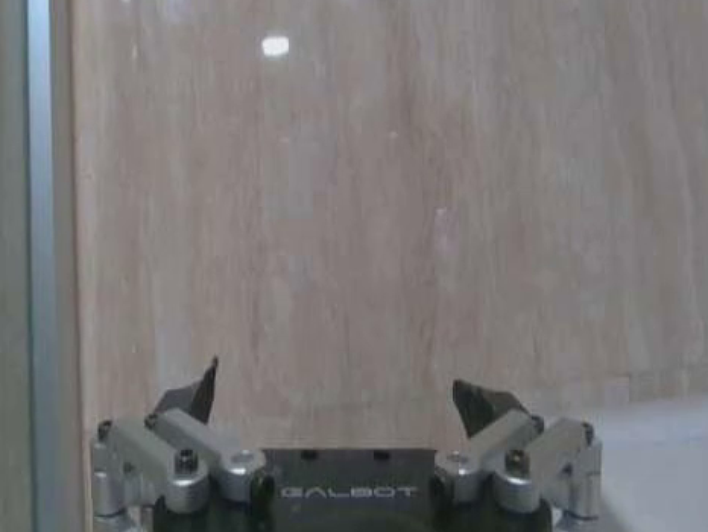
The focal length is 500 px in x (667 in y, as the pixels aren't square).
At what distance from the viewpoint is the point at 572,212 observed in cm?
51.7

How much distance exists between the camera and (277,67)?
20.06 inches

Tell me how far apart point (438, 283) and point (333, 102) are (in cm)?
17.7

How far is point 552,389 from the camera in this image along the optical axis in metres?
0.508

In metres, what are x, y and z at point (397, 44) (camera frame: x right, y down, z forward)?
(0.045, -0.178, 0.527)

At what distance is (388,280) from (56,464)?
12.75 inches

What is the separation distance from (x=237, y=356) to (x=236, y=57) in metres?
0.234

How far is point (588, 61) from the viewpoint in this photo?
1.759ft

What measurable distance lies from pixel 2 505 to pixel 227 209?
27.4cm

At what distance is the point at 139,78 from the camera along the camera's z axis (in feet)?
1.598

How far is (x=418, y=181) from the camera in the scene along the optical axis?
1.678 ft

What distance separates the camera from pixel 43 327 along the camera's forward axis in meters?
0.413

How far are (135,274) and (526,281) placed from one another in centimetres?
38.7

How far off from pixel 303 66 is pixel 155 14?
161mm

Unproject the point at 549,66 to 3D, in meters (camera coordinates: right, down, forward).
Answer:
(0.207, -0.160, 0.534)

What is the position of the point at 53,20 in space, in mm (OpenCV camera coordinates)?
(-293, -179, 448)

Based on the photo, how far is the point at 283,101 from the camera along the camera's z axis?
0.506 meters

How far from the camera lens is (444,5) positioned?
0.536 m
